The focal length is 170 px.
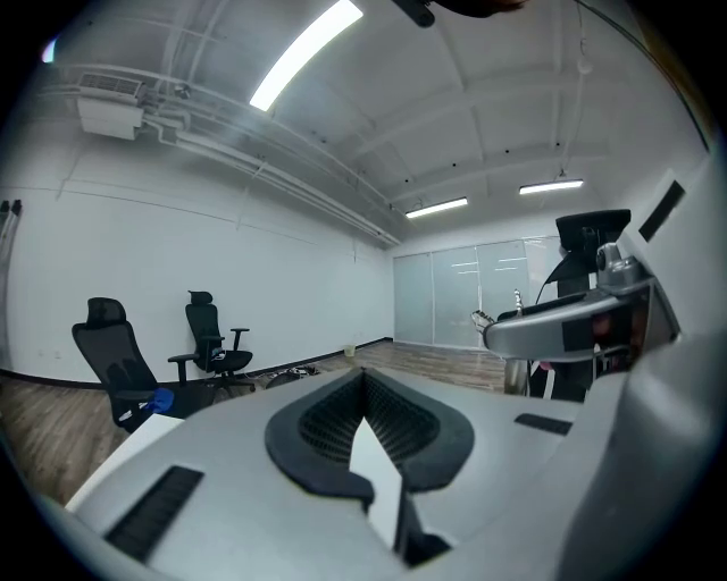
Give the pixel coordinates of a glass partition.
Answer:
(454, 296)

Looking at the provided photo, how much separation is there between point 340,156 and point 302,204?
1.199m

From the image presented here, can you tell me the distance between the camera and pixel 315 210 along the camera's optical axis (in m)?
3.158

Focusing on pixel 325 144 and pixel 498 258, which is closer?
pixel 325 144

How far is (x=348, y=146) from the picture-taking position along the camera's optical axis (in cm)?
262.9

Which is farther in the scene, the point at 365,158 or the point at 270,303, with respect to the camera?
the point at 365,158

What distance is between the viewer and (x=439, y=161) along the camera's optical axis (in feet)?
9.625

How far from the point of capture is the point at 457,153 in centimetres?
263.8

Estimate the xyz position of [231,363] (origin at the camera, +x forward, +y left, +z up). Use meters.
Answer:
(1.479, 1.394, -0.822)

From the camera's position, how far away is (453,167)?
3.047 meters

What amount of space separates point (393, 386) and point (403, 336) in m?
4.851

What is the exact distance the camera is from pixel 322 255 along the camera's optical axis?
3269mm

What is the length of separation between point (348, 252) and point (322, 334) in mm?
1909

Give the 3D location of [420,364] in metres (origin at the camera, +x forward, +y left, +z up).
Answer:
(2.888, -1.085, -1.430)

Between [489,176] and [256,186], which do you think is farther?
[489,176]

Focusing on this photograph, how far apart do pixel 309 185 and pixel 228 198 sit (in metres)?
1.188

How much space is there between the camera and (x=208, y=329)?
58.34 inches

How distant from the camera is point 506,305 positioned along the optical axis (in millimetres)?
3138
